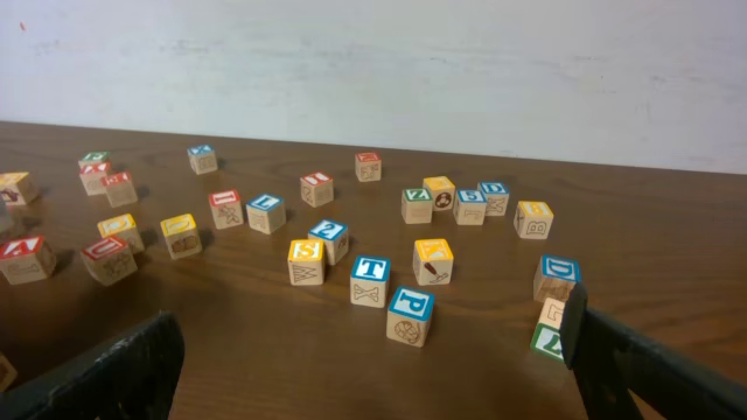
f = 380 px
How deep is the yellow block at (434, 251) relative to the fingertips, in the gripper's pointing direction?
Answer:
0.228 m
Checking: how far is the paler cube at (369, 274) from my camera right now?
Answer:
0.315 m
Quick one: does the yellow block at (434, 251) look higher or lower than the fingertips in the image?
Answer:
higher
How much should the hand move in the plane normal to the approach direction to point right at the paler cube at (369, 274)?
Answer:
left by 0.002 m, down by 0.110 m
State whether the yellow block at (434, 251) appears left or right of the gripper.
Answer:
right
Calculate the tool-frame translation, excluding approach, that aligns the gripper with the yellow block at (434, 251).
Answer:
right by 0.058 m, down by 0.108 m
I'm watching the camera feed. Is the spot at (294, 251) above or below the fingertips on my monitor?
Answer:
above
